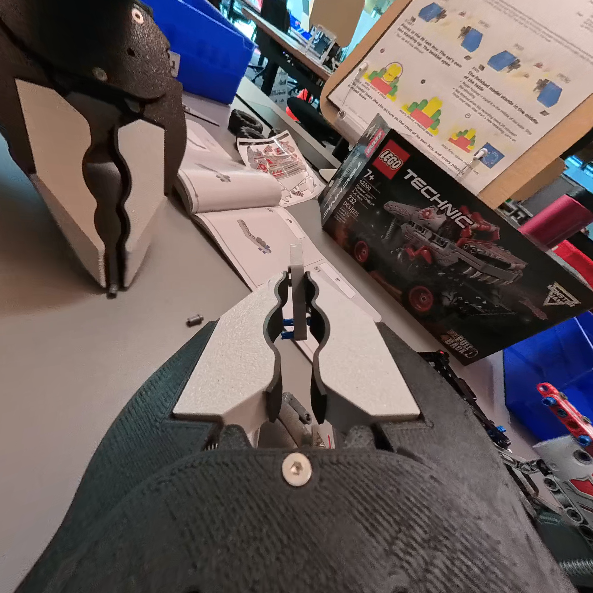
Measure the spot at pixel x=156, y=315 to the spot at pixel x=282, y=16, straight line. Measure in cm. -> They're about 490.3 centimeters apart.
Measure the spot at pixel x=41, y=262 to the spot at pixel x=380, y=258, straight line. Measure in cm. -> They're about 31.8 centimeters apart.
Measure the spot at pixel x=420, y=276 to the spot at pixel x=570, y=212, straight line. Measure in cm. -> They're about 29.9 centimeters apart.
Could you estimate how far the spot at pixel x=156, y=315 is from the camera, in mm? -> Close to 164 millimeters.
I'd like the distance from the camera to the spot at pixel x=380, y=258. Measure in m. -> Depth: 0.326 meters.
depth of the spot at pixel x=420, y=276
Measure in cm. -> I'd estimate 30.6 centimeters.
